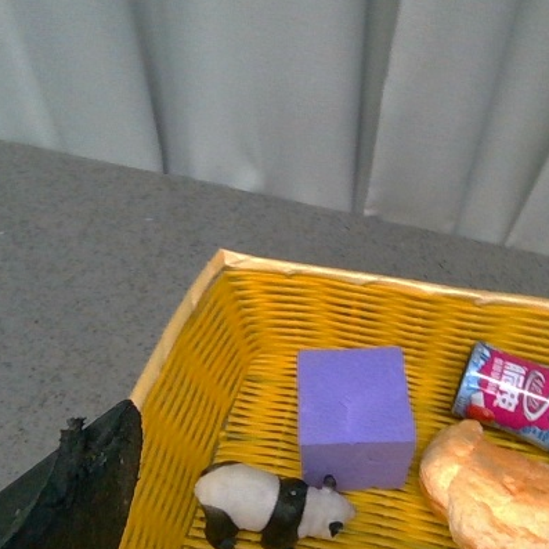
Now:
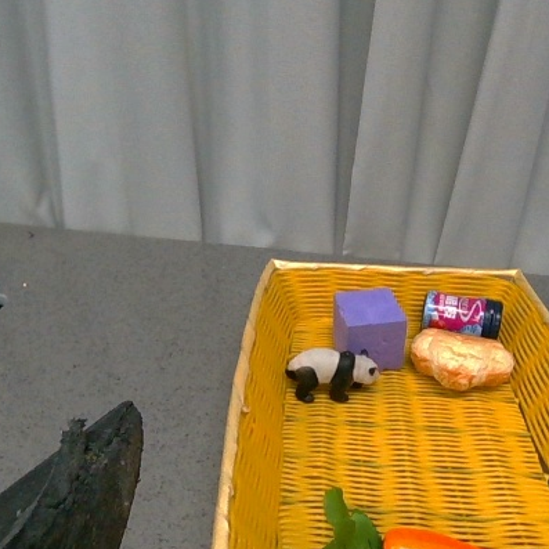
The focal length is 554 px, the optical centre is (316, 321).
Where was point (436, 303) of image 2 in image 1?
[485, 372]
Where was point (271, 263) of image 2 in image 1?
[219, 257]
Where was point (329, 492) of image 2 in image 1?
out of view
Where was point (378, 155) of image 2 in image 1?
[430, 66]
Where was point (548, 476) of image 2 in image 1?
out of view
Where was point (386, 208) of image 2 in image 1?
[437, 155]
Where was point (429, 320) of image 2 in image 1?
[467, 404]
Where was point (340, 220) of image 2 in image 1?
[365, 163]
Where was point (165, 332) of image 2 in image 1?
[48, 353]
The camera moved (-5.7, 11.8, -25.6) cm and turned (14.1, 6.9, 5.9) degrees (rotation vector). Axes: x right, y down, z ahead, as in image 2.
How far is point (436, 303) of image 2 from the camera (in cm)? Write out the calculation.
Same point in image 1: (485, 372)
Lens distortion: small
Corrected for the turn = (485, 372) rotated by (-14.1, -6.9, -5.9) degrees = (432, 497)
Shift in y = 497 - 303 = 194 px
Pixels from centre = 497 - 321 = 176 px
Depth = (focal length * move down - pixels from centre * move ahead) / shift = (554 * 11.8 - 176 * (-25.6)) / 194 = (6537.2 - (-4505.6)) / 194 = 11042.8 / 194 = 56.9 cm
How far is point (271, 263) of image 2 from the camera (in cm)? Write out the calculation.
Same point in image 1: (219, 257)
Lens distortion: small
Corrected for the turn = (219, 257) rotated by (-14.1, -6.9, -5.9) degrees = (148, 408)
Shift in y = 408 - 263 = 145 px
Pixels from centre = 408 - 321 = 87 px
Depth = (focal length * move down - pixels from centre * move ahead) / shift = (554 * 11.8 - 87 * (-25.6)) / 145 = (6537.2 - (-2227.2)) / 145 = 8764.4 / 145 = 60.4 cm
